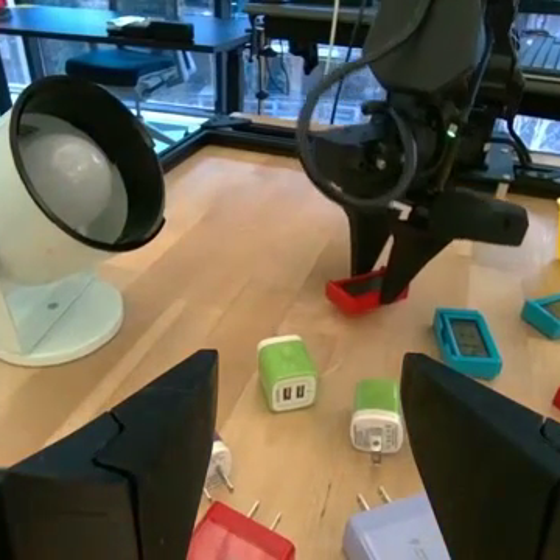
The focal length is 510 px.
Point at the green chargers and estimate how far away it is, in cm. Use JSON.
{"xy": [288, 374], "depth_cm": 31.7}
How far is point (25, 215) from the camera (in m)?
0.273
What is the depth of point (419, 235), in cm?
36.2
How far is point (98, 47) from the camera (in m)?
2.843
